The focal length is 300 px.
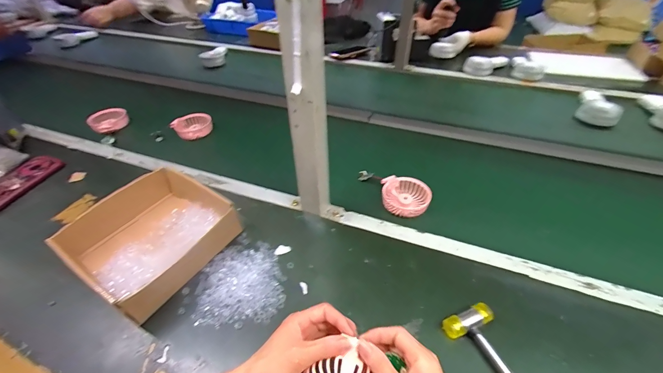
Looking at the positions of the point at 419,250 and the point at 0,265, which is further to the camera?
the point at 0,265

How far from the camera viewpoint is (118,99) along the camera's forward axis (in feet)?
3.063

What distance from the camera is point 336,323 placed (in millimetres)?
340

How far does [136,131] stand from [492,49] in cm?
138.4

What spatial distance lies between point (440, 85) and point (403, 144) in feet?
1.396

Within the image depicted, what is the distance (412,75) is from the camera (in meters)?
1.107

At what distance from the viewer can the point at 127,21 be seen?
1.557 metres

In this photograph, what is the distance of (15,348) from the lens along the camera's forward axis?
16.12 inches

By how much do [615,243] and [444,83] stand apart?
691 millimetres

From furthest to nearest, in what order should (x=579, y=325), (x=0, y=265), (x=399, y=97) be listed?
(x=399, y=97) → (x=0, y=265) → (x=579, y=325)

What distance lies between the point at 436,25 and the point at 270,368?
1.227m

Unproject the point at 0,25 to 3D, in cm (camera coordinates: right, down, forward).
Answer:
(-161.3, -78.5, 147.7)

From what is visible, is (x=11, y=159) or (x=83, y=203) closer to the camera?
(x=83, y=203)

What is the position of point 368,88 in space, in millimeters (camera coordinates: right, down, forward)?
(143, -380, 1173)

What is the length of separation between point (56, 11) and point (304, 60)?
6.580 feet

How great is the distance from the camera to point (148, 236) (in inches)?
20.14

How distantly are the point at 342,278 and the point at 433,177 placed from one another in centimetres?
47.8

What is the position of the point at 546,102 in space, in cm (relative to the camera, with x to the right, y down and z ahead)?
(62.9, -24.6, 88.8)

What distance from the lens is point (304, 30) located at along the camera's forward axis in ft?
1.171

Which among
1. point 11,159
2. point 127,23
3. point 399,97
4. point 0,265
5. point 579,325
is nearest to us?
point 579,325

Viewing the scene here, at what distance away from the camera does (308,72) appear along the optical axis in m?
0.397

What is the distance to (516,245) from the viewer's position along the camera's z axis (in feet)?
2.422

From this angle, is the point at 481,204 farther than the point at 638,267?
Yes
